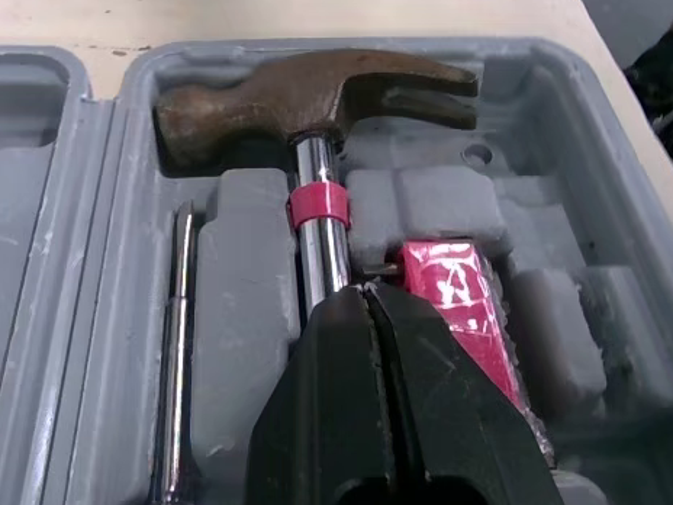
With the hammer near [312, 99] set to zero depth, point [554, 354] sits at -2.6 cm.
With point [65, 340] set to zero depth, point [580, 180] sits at 3.5 cm.
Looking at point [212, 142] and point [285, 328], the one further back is point [212, 142].
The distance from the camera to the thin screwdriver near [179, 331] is 10.2 cm.
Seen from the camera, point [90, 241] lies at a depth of 10.7 cm.
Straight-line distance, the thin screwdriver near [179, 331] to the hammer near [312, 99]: 6.1 cm.
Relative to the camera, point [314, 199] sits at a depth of 11.6 cm.
